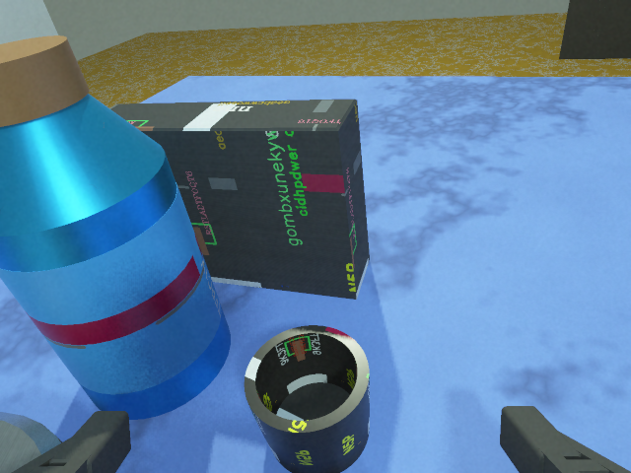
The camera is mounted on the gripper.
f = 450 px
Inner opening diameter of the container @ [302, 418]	0.029 m
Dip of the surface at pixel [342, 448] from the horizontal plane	86 degrees
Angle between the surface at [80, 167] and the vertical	33 degrees
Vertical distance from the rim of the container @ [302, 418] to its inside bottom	0.023 m
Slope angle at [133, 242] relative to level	89 degrees
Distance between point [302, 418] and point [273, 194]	0.077 m
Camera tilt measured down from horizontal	36 degrees
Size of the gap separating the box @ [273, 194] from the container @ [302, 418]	0.039 m
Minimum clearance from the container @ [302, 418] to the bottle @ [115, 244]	0.026 m
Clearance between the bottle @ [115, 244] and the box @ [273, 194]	0.014 m
